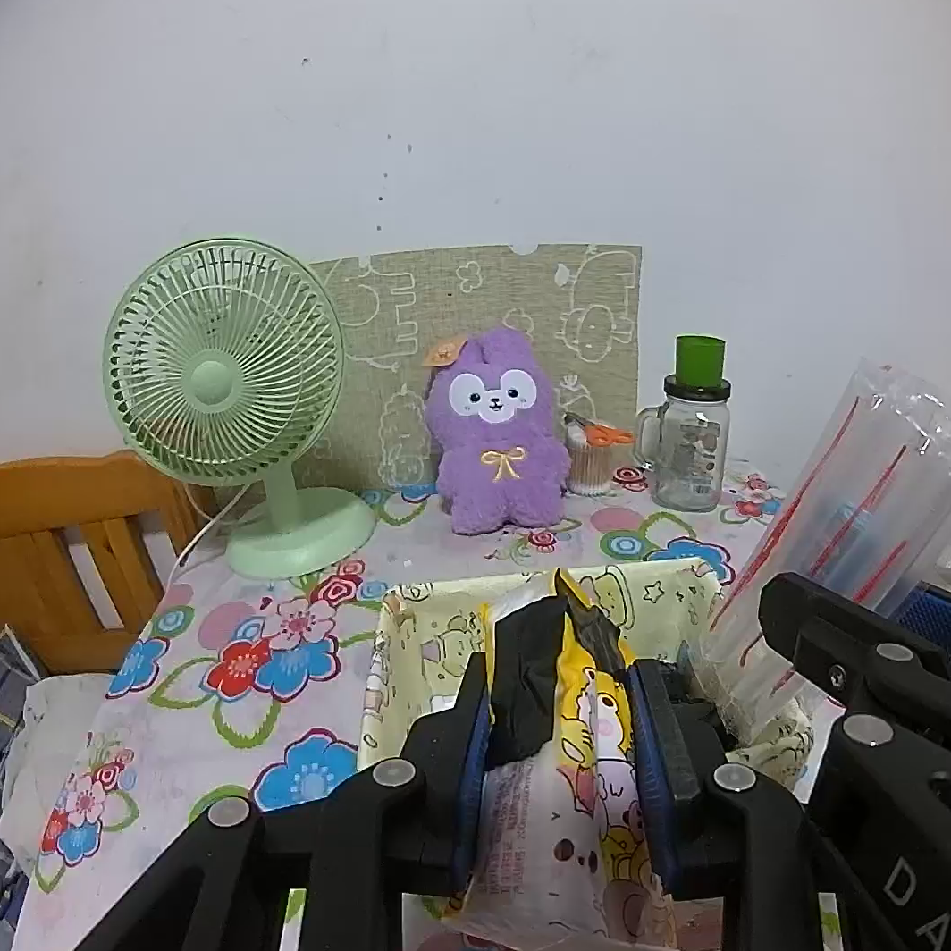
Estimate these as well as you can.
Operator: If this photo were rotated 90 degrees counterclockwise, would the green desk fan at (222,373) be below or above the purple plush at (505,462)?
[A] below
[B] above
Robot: A
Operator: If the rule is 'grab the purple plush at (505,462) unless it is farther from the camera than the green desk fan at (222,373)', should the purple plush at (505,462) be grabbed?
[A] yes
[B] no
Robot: B
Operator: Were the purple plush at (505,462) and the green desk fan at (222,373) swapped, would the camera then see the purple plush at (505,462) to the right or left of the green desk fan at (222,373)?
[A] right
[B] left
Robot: B
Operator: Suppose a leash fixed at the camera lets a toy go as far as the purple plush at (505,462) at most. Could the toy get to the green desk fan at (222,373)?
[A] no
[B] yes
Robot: B
